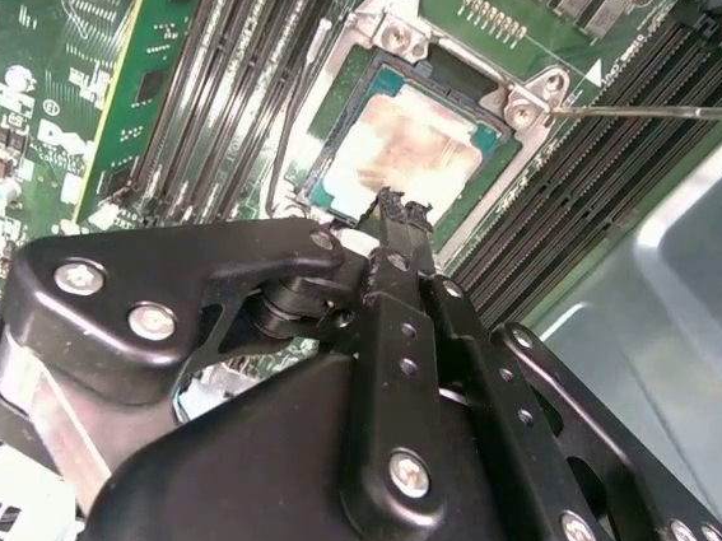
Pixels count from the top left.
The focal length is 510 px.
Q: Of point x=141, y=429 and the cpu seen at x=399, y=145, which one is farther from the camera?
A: The cpu seen at x=399, y=145.
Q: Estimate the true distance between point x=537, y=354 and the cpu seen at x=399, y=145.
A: 0.081 meters.
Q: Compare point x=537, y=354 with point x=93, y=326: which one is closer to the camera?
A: Point x=93, y=326.
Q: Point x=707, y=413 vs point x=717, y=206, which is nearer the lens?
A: Point x=707, y=413.
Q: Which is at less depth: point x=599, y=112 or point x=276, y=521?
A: Point x=276, y=521.
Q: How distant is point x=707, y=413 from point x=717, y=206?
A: 0.070 meters.
